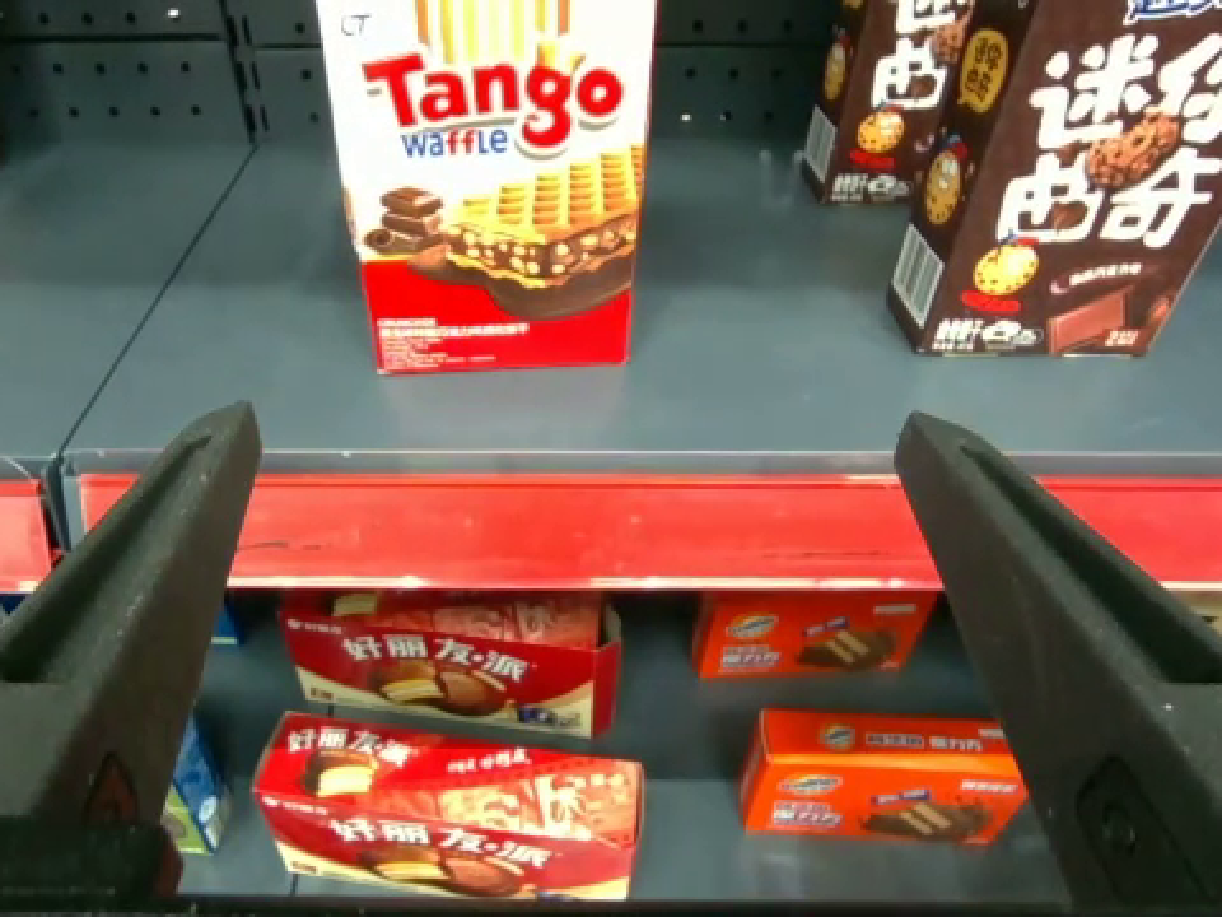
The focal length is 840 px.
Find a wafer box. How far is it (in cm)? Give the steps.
Pixel: (408, 811)
Opposite edges: (254, 787), (635, 842)
Size in the image = √((635 − 254)² + (842 − 787)²) = 385 px
True size ≈ 23.5 cm
Depth = focal length × true size ÷ size in the image = 840 × 23.5 ÷ 385 = 51.3 cm
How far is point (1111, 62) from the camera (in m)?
0.27
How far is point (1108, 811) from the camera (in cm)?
7.9
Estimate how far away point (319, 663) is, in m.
0.64
